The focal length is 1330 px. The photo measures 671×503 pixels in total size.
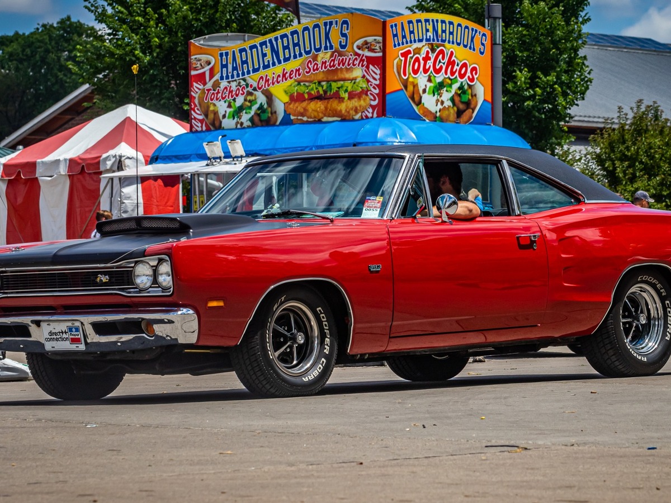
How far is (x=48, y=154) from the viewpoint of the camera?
24.3 m

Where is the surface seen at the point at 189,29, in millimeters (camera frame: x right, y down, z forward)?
(-4489, -6851, 41047)

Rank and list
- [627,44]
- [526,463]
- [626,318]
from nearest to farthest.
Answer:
[526,463]
[626,318]
[627,44]

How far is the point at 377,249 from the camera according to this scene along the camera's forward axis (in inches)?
321

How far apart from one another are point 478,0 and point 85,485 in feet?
136

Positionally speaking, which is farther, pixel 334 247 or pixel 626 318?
pixel 626 318

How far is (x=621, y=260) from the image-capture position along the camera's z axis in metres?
9.32

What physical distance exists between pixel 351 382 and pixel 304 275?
2.70 meters

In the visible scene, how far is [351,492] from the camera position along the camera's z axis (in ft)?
15.8

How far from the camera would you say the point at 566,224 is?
29.9 feet

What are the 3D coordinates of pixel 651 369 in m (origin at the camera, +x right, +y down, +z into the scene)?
(2.29, 0.86, 9.63)

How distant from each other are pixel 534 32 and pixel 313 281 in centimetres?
3756

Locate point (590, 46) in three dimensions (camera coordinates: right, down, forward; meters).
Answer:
(11.65, -9.40, 60.73)

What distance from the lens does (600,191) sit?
32.2 ft

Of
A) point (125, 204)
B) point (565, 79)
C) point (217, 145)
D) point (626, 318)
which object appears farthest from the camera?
point (565, 79)

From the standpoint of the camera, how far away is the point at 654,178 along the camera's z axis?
120 ft

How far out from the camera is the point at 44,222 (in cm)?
2457

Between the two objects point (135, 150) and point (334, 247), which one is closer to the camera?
point (334, 247)

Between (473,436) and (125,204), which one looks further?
(125,204)

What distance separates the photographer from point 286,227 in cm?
803

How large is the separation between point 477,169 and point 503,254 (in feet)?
2.50

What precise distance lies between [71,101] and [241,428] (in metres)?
45.1

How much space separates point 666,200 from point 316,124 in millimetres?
18373
